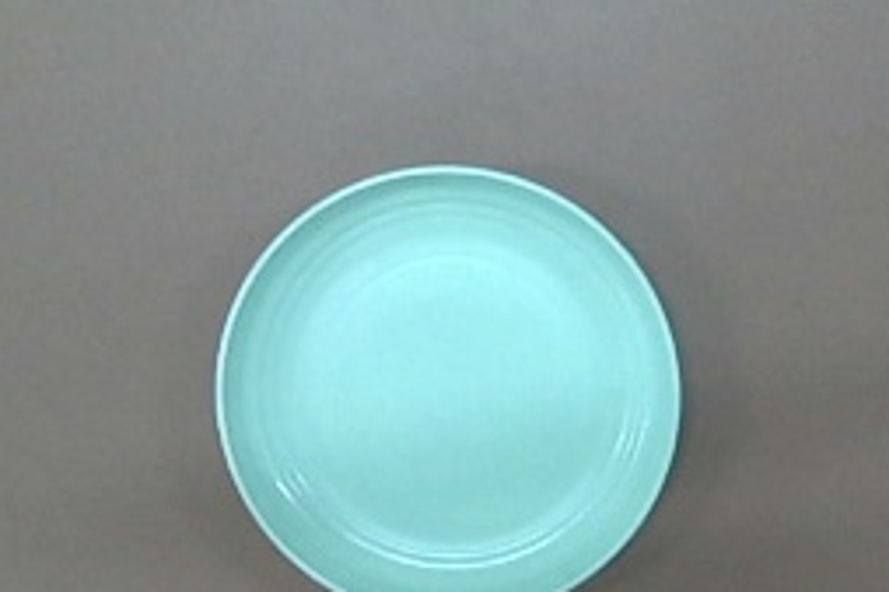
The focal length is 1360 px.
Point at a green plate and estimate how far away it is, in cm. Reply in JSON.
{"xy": [446, 359], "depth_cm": 59.5}
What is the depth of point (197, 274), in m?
0.594
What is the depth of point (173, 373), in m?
0.601
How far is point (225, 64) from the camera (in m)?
0.580
